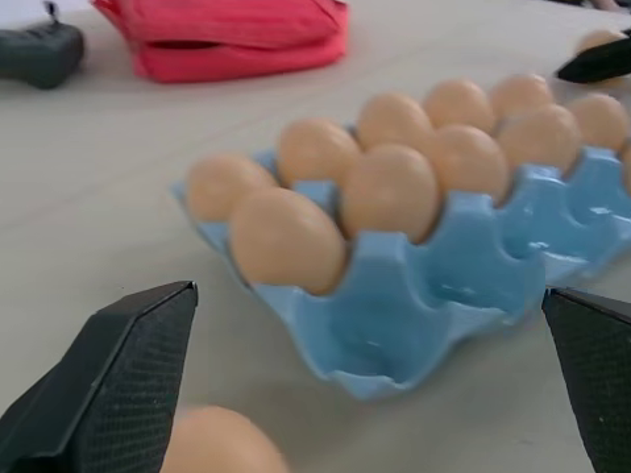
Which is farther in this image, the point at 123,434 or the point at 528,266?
the point at 528,266

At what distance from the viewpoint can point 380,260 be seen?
0.586ft

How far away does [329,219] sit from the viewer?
197 mm

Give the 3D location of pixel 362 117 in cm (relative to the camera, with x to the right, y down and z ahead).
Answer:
(2.3, -5.6, 25.1)

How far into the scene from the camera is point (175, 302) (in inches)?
3.61

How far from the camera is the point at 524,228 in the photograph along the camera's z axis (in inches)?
8.40

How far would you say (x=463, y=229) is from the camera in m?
0.194

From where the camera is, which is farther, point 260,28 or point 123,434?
point 260,28

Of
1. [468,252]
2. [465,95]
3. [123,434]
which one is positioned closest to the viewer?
[123,434]

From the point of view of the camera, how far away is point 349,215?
0.198 metres

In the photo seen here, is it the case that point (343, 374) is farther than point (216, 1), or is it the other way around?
point (216, 1)

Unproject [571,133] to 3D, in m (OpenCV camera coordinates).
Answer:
(0.113, -0.045, 0.227)

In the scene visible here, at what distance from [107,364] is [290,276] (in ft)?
0.392

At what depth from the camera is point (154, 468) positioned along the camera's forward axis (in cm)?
7.9

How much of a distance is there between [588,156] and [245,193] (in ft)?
0.497

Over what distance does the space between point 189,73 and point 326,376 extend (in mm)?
352

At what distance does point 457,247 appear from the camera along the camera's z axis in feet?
0.641

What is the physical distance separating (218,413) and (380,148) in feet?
0.386

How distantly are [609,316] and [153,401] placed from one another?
0.072 metres

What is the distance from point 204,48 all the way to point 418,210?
0.314 metres

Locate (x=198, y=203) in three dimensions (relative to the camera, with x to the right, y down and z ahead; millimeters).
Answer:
(-48, -13, 217)

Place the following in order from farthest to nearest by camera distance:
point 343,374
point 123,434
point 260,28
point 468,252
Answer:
point 260,28
point 468,252
point 343,374
point 123,434

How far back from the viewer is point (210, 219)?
215 millimetres
